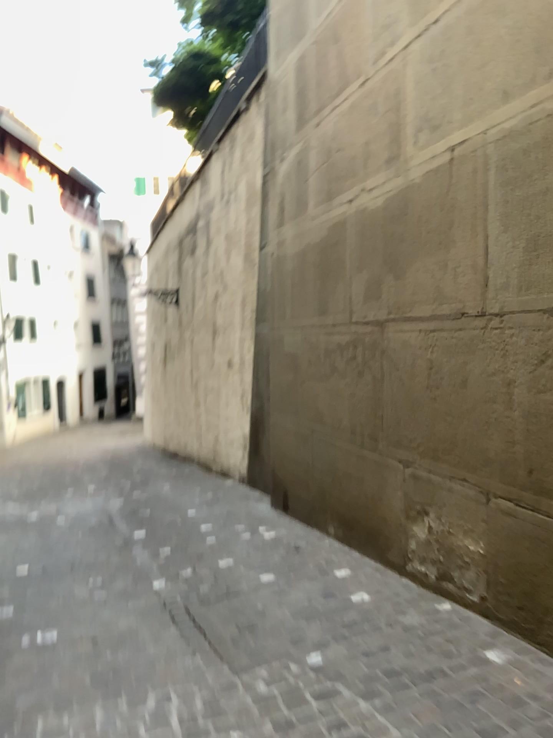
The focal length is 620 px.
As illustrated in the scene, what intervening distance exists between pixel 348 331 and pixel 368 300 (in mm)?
382

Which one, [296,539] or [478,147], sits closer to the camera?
[478,147]

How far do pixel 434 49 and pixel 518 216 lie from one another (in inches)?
46.3

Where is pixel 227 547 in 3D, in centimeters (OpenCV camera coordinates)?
(-37, 144, 477)

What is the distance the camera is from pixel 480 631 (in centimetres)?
288

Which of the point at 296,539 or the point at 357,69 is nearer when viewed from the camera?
the point at 357,69

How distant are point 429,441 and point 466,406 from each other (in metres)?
0.42

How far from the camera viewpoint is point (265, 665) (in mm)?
2787

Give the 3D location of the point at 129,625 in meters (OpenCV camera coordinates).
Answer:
(-0.80, 1.45, 3.39)

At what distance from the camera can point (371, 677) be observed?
258 cm

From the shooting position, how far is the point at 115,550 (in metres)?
4.97

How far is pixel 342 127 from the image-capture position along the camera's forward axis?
4.33m

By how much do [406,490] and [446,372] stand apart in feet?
2.87

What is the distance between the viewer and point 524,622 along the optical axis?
280cm

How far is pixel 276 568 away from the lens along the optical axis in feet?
13.6

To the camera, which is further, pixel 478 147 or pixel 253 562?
pixel 253 562

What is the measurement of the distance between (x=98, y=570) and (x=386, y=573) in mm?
2074

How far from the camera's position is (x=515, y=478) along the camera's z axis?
2.83m

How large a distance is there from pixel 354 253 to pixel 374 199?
430 millimetres

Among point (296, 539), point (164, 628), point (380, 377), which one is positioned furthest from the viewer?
point (296, 539)

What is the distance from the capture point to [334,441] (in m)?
4.77

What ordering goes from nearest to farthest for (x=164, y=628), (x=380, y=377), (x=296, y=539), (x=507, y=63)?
1. (x=507, y=63)
2. (x=164, y=628)
3. (x=380, y=377)
4. (x=296, y=539)

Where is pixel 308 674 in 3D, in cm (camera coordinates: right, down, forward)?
(14, 136, 267)
